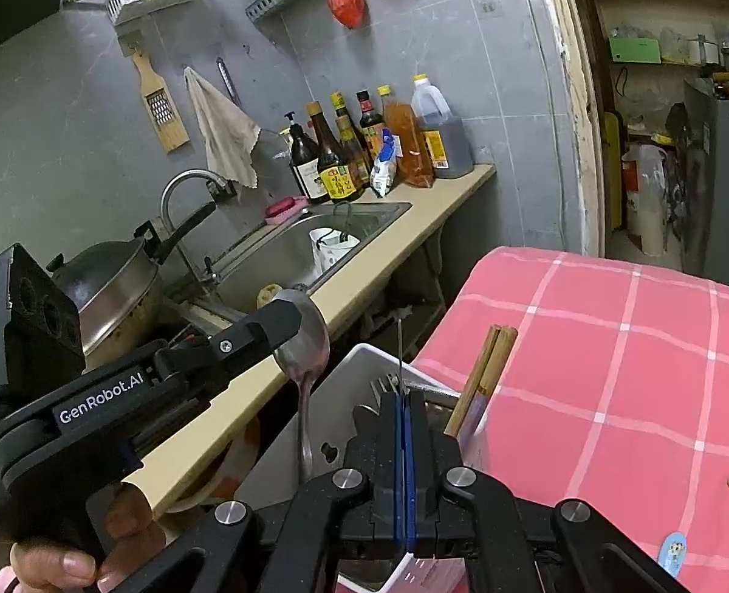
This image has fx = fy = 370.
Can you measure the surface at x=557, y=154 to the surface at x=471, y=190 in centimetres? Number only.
22.0
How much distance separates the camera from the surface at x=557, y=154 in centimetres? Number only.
70.5
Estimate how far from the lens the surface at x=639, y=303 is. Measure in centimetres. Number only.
32.8
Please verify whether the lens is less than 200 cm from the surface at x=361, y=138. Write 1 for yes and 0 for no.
1
